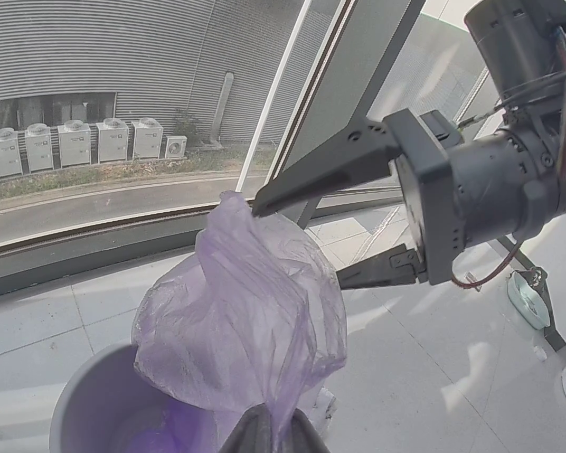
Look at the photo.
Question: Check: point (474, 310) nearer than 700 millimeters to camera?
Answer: no

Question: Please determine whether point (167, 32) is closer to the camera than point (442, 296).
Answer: yes

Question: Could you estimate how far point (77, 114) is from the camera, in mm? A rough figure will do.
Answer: 413

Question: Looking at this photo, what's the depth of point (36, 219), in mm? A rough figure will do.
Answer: 458

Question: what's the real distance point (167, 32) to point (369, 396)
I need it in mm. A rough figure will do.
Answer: 863

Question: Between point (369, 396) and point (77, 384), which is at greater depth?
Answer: point (369, 396)

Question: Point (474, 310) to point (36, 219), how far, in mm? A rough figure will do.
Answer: 1605

